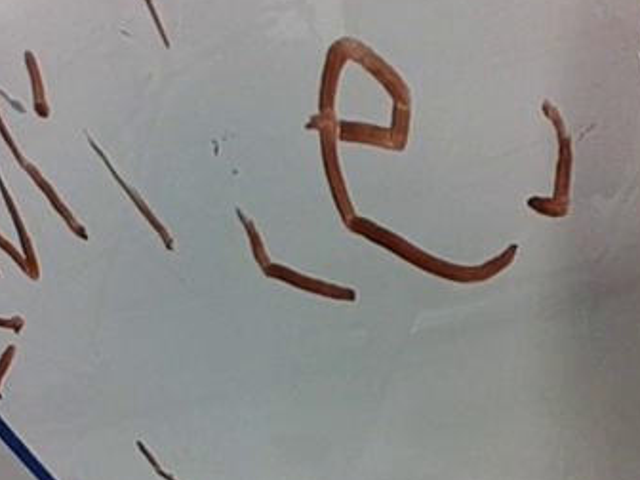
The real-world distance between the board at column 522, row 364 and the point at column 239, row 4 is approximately 0.08 m.
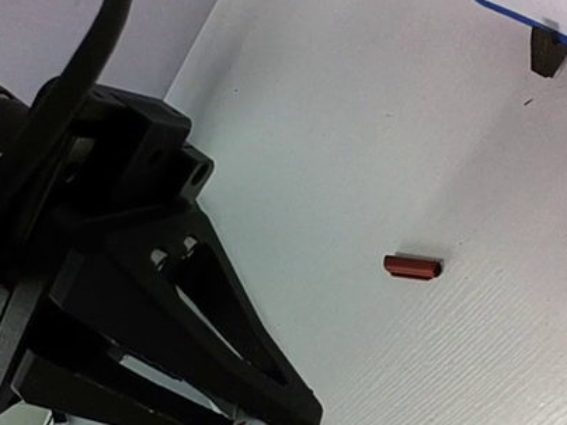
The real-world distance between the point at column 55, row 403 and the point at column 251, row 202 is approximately 0.37 m.
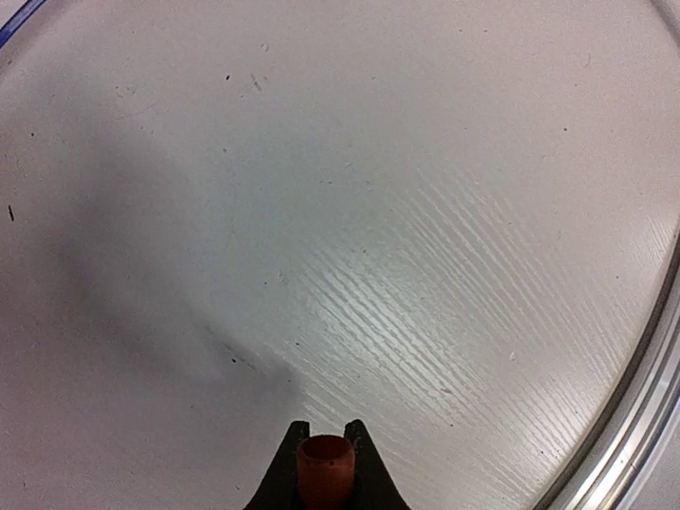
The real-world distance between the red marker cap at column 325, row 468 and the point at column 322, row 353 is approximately 0.07 m.
